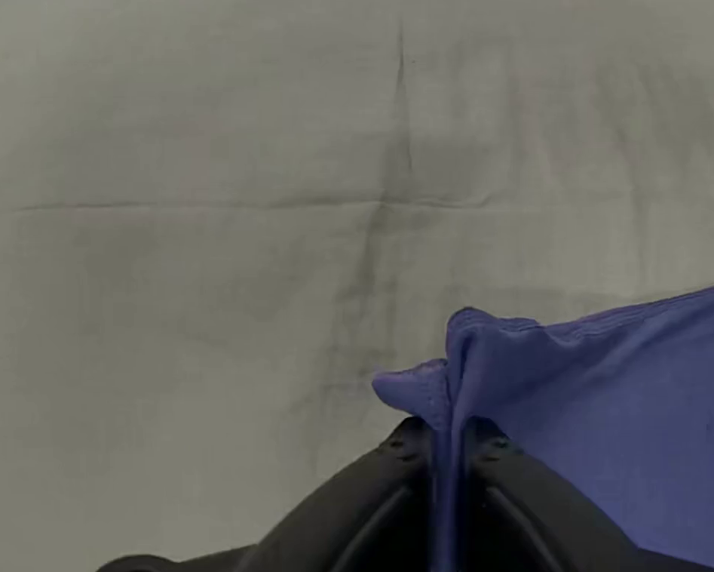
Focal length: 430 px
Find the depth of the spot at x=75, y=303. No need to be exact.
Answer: 232 mm
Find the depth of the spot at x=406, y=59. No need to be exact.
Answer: 245 mm
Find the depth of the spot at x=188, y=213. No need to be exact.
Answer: 239 mm
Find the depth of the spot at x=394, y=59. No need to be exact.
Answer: 246 mm
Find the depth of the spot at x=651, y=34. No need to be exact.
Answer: 239 mm
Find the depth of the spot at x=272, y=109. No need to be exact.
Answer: 244 mm
